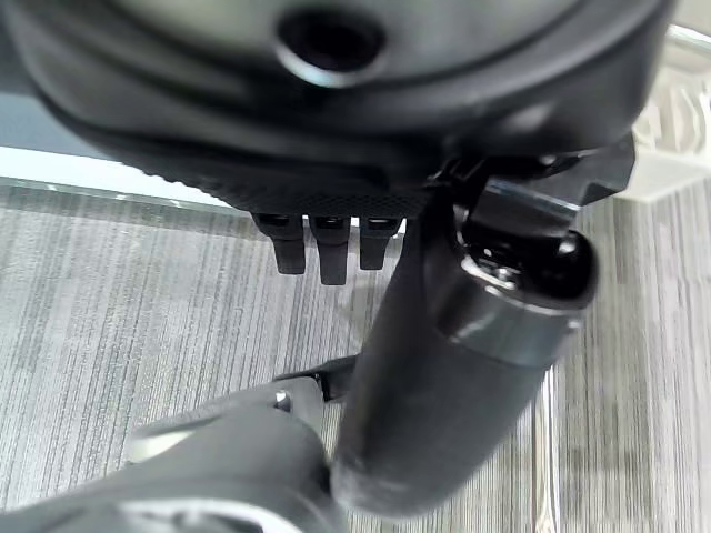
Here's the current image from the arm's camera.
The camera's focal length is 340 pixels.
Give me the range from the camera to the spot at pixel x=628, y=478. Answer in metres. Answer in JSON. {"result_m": 0.563}
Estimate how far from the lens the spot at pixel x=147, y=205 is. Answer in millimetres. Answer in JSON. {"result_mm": 515}
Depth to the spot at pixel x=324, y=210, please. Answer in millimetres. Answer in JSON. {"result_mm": 85}
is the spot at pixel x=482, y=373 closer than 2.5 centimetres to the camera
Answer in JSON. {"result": false}
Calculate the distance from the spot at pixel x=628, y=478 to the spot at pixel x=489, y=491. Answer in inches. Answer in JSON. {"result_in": 10.1}
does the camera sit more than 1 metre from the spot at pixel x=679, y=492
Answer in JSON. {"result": false}
